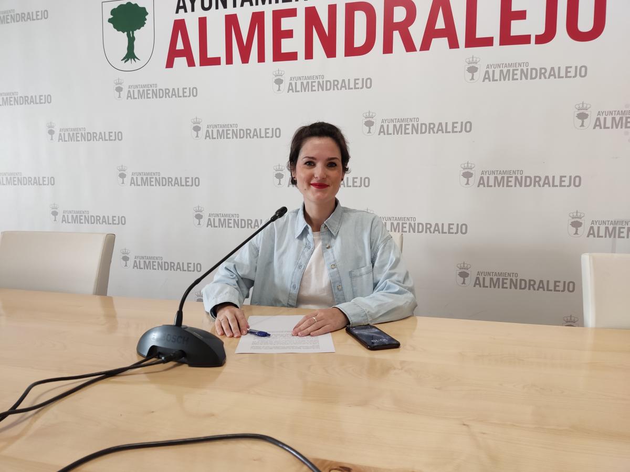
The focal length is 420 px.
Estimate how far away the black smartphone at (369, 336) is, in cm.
103.3
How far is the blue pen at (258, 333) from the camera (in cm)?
106.2
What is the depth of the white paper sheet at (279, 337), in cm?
102.7
